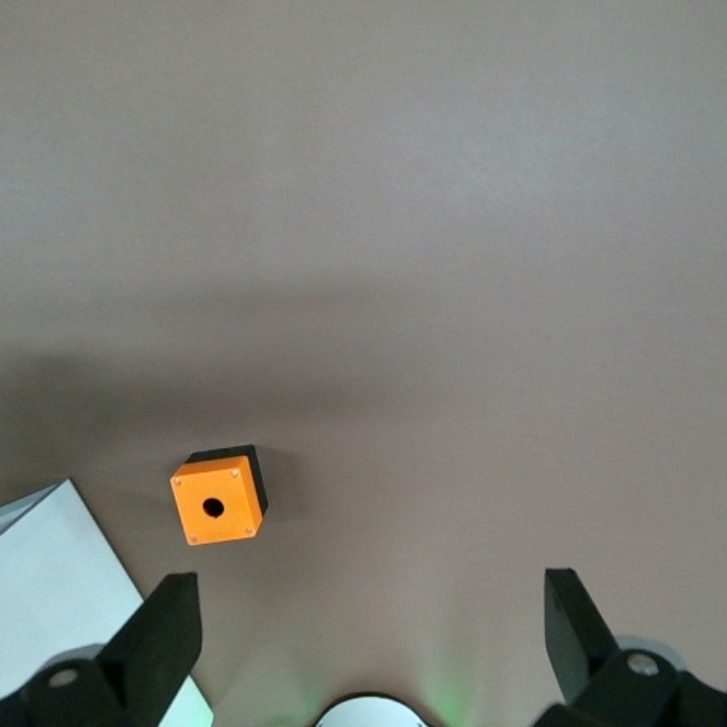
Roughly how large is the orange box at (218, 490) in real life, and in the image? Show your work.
Actual size ≈ 9.7 cm
Edges: (212, 449), (227, 539)
Size in the image = √((227 − 212)² + (539 − 449)²) = 91 px
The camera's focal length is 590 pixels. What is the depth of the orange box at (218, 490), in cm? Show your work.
Distance from the camera = focal length × actual size ÷ size in the image = 590 × 9.7 ÷ 91 = 62.9 cm
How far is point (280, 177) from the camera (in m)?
0.571
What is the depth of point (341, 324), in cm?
61.1
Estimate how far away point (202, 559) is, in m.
0.682
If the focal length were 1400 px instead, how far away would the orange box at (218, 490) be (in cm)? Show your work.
Distance from the camera = focal length × actual size ÷ size in the image = 1400 × 9.7 ÷ 91 = 149.2 cm
